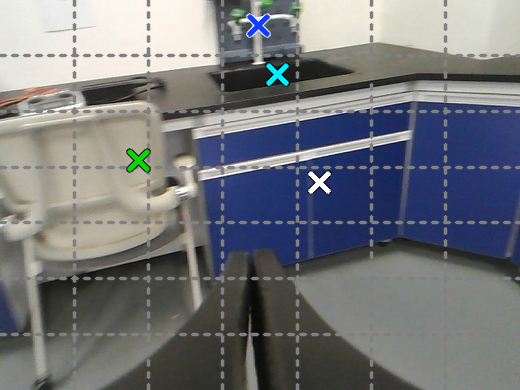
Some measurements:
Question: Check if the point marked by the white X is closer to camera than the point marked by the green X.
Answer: no

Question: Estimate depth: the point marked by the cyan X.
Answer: The camera is 1.67 m from the point marked by the cyan X.

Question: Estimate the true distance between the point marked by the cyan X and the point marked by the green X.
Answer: ~0.84 m

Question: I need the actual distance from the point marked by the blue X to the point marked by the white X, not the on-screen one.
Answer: About 0.75 m apart.

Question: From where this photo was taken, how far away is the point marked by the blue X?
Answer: Maybe 1.73 m.

